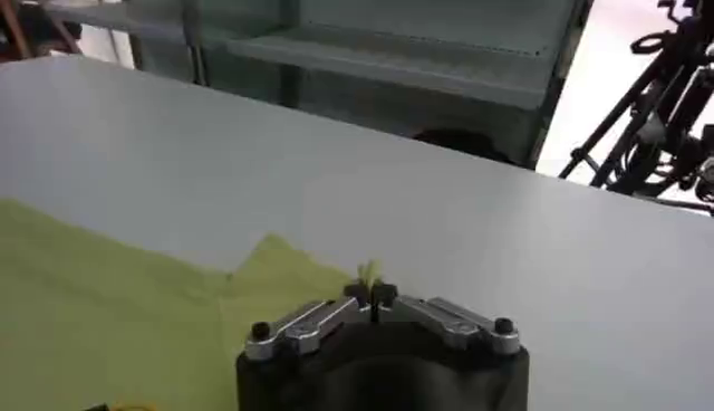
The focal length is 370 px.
Seen from the camera, the point at (227, 68) lies at a depth of 1168 millimeters.
Seen from the camera, the point at (308, 84) lies at a depth of 1430 millimeters.
Seen from the camera, the point at (108, 327) lies at a depth of 197 millimeters.
Seen from the camera, the point at (472, 230) lies at a depth of 282 millimeters.
Seen from the camera, the point at (616, 88) lies at a depth of 1067 millimeters.
Seen from the camera, the point at (471, 229) lies at a depth of 284 millimeters.
In camera coordinates, the point at (686, 314) has a depth of 224 millimeters.
Between the point at (308, 84) and the point at (471, 229), the distance is 1287 millimeters.
